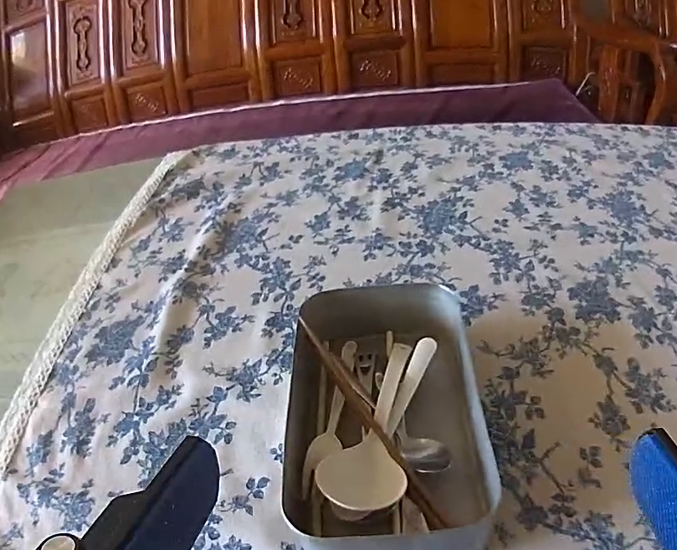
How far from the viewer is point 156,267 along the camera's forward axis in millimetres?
572

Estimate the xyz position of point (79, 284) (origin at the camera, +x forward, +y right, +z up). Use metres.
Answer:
(0.573, -0.319, -0.008)

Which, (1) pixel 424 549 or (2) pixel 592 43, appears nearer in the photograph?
(1) pixel 424 549

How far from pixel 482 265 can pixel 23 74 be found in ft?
5.700

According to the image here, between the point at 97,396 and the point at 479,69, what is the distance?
1.297m

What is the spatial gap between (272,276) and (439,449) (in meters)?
0.276

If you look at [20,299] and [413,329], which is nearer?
[413,329]

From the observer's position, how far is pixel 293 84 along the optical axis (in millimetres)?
1411

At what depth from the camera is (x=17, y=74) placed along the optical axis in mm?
1467

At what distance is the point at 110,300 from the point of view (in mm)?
536

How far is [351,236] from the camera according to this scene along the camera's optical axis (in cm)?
57.2

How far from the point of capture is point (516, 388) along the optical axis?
0.372 m

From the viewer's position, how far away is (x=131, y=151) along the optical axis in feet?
4.123

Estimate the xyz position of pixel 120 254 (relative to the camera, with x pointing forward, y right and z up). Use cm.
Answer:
(61.2, -27.7, 2.7)

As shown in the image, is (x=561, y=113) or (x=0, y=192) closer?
(x=561, y=113)

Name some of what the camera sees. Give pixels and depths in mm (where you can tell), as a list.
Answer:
- metal tray (475, 461)
- metal spoon (428, 454): 310 mm
- blue floral tablecloth (637, 310): 417 mm

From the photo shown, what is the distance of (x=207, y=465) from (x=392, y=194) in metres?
0.553

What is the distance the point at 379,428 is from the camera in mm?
330
